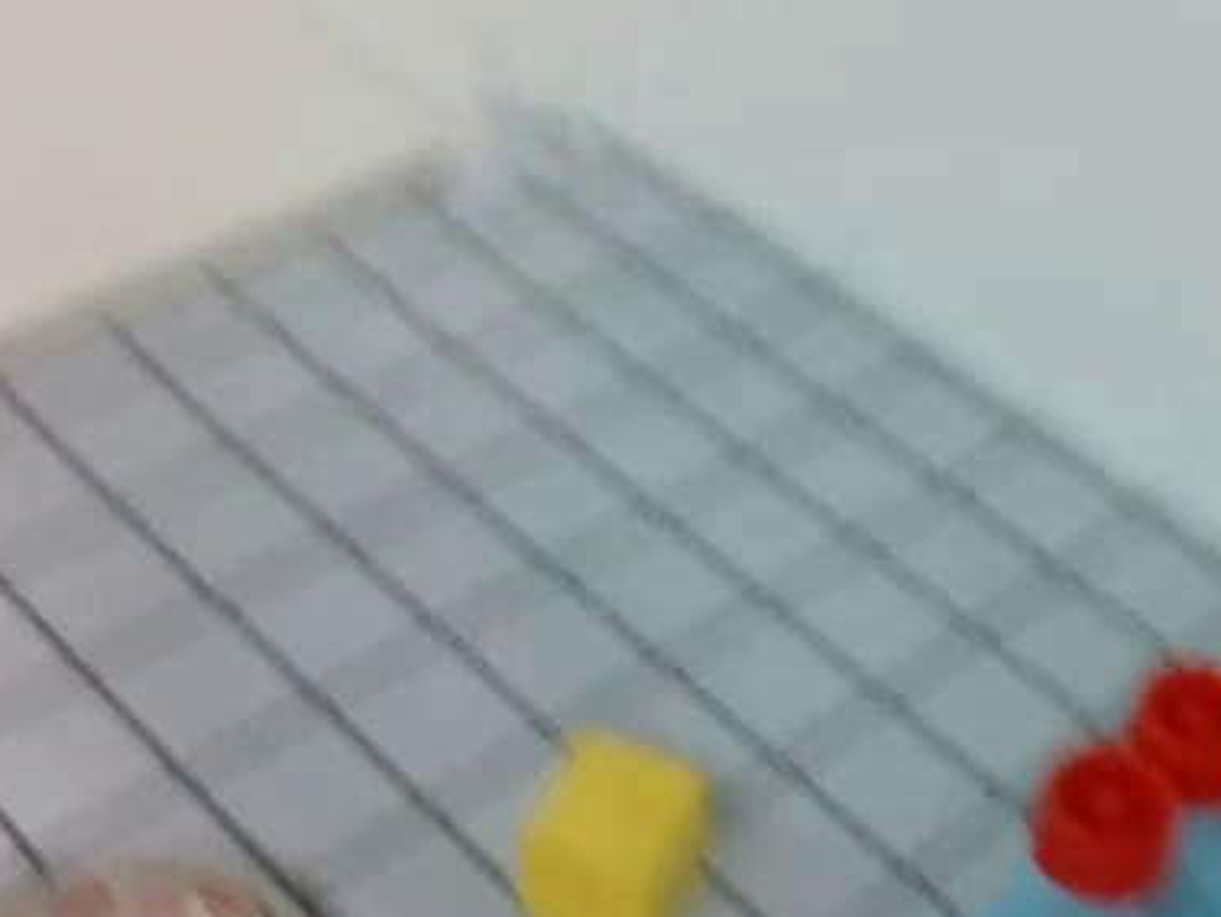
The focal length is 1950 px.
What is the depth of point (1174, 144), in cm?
57.3
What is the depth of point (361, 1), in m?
0.834
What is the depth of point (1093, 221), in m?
0.609
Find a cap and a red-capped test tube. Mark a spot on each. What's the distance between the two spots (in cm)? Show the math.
Cap: at (1196, 730), depth ≈ 43.4 cm
Red-capped test tube: at (1102, 811), depth ≈ 40.7 cm
Gap across the image ≈ 2.8 cm
Depth gap = 43.4 - 40.7 = 2.7 cm
Distance = sqrt(gap across the image^2 + depth gap^2) = sqrt(2.8^2 + 2.7^2) = 3.9 cm
